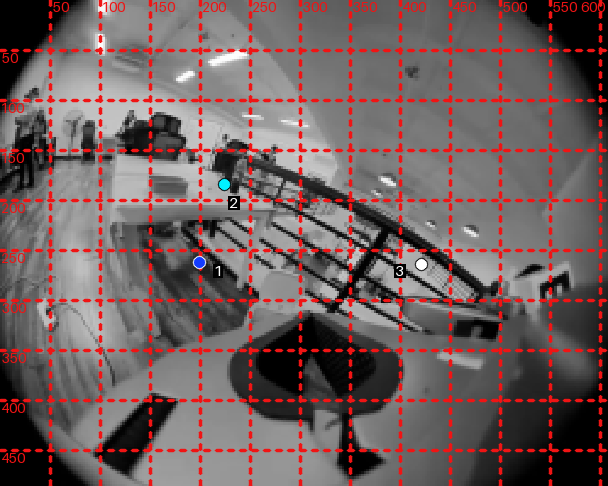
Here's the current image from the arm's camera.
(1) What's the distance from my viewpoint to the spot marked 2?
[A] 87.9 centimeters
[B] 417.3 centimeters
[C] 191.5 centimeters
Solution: [A] 87.9 centimeters
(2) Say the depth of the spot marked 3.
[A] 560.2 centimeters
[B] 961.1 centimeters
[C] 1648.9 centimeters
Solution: [A] 560.2 centimeters
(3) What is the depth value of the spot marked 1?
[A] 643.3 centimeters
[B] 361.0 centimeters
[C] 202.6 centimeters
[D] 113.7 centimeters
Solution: [D] 113.7 centimeters
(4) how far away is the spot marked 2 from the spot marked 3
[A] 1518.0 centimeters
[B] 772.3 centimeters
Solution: [B] 772.3 centimeters
